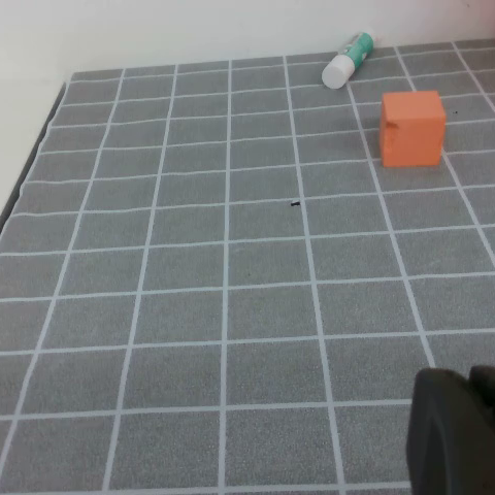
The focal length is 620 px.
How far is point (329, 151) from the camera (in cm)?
45.8
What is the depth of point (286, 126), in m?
0.49
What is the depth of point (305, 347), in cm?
32.1
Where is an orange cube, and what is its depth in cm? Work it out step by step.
Location: (411, 131)
Edge pixels: (413, 92), (413, 166)
Size in the image = 166 - 92 = 74 px
Real size: about 5.0 cm
Distance from the camera = focal length * real size / size in the image = 620 * 5.0 / 74 = 41.9 cm
